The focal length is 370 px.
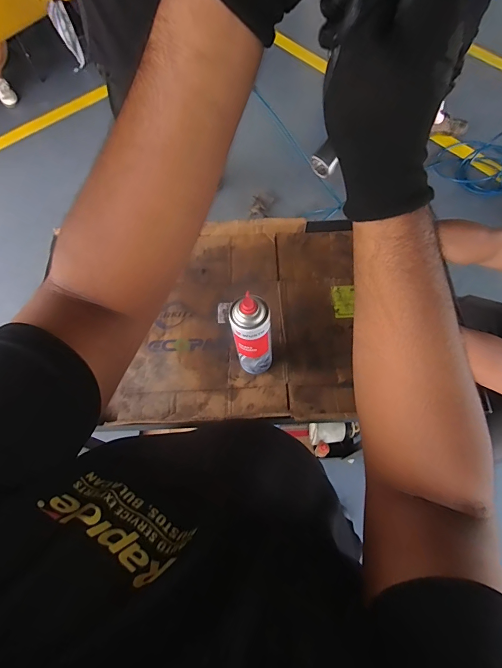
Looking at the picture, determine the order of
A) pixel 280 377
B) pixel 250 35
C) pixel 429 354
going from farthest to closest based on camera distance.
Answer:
pixel 280 377 → pixel 429 354 → pixel 250 35

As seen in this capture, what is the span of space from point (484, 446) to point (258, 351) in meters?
0.40

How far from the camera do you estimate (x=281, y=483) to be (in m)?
0.38

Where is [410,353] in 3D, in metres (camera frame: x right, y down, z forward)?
(0.107, 0.013, 0.247)

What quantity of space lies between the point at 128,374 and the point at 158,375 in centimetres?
6.3

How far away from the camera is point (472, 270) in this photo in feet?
5.74

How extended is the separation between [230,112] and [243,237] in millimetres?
646

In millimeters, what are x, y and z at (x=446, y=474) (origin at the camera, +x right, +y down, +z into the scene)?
(137, 98, 258)

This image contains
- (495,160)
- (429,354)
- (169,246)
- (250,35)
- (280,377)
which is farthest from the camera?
(495,160)

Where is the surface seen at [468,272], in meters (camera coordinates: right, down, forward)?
(1.045, -0.298, 1.762)

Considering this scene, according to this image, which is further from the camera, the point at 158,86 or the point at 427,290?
the point at 427,290

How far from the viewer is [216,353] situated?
0.77 metres

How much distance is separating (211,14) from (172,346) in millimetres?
629

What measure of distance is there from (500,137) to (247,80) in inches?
95.70

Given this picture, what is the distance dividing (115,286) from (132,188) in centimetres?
7.7

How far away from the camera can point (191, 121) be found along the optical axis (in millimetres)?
225

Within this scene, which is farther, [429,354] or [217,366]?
[217,366]

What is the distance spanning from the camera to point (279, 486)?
37.3cm

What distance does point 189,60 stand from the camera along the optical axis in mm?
203

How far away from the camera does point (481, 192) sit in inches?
78.79

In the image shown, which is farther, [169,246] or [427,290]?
[169,246]

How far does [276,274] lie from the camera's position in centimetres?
84.1

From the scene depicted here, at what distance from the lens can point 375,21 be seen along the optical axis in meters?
0.19
